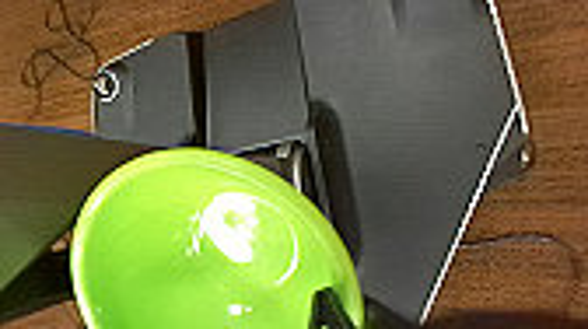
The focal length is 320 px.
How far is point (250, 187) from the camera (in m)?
0.13
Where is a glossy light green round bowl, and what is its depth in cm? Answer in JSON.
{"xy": [208, 250], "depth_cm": 15.3}
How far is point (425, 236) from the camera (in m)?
0.35
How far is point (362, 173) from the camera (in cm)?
38.2
